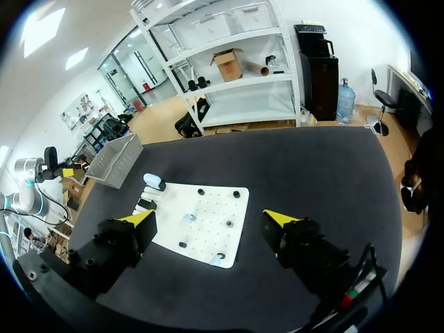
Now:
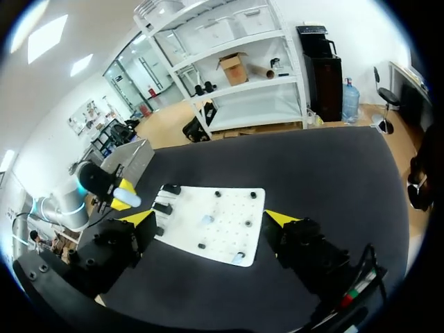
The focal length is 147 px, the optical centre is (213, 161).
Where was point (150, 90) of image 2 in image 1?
[144, 84]
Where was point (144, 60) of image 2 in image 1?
[140, 54]
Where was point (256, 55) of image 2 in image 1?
[251, 51]
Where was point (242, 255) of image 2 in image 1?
[222, 256]
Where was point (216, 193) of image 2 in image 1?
[199, 191]
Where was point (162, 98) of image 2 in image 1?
[156, 93]
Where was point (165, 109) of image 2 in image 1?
[158, 104]
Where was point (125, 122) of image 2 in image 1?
[118, 116]
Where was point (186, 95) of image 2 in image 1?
[179, 90]
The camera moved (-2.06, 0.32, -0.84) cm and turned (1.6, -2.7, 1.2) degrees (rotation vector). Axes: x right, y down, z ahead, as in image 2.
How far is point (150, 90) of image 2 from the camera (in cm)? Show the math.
Match in image 1: (144, 84)
Lens distortion: too large to triangulate
Depth ≈ 352.8 cm
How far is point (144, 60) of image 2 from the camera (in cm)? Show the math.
Match in image 1: (140, 54)
Lens distortion: too large to triangulate
Depth ≈ 278.2 cm
